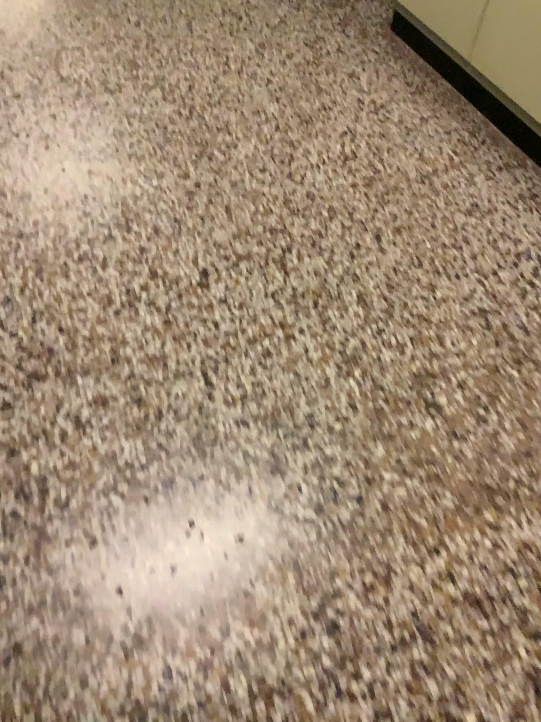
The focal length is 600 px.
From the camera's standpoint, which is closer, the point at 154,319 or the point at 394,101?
the point at 154,319

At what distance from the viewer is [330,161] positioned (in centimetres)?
209

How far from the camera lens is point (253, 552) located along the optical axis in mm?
1204

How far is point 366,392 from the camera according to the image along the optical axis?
1.47m

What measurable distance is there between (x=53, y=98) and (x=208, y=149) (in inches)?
25.7

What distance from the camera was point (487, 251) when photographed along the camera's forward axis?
6.00 feet

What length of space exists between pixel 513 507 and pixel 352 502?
349 mm

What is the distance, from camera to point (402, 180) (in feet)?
6.68

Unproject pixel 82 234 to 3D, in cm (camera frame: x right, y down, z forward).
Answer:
(-55, -35, 177)

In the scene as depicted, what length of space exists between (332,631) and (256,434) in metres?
0.45

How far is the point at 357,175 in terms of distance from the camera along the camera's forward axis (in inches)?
80.4

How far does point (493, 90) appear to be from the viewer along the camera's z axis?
2148mm

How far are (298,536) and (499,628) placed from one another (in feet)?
1.36

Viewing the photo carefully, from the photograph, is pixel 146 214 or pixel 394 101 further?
pixel 394 101

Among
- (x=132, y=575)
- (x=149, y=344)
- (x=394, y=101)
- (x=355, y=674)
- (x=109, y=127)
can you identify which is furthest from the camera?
(x=394, y=101)

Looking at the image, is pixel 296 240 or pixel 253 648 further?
pixel 296 240

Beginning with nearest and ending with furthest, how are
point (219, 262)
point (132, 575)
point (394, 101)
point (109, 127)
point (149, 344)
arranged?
1. point (132, 575)
2. point (149, 344)
3. point (219, 262)
4. point (109, 127)
5. point (394, 101)

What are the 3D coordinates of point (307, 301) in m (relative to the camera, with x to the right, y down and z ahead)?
(0.10, -0.14, 1.65)

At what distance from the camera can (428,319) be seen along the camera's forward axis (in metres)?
1.64

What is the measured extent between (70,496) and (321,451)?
55 centimetres

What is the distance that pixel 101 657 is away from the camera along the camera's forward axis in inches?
42.1

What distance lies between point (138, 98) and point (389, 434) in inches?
64.2

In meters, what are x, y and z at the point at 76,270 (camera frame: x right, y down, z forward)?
(-0.54, -0.23, 1.67)
